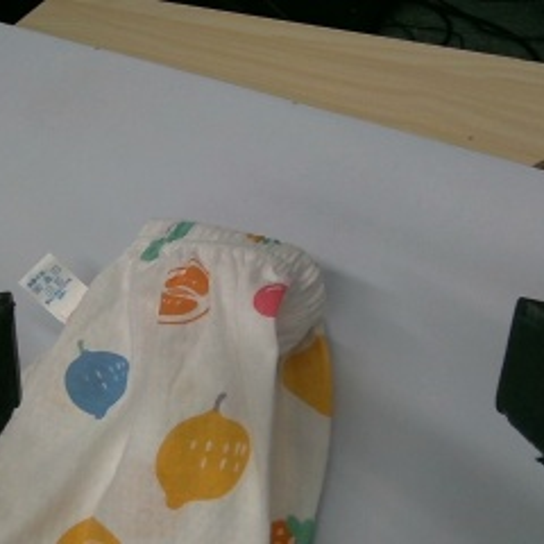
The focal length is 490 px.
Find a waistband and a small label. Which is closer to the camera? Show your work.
Waistband: pixel (239, 257), depth ≈ 17.9 cm
Small label: pixel (55, 282), depth ≈ 24.0 cm
Comparison: 17.9 < 24.0
Closer to the camera: waistband
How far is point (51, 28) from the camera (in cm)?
51.4
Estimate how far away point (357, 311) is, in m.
0.207
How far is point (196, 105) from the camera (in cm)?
32.4
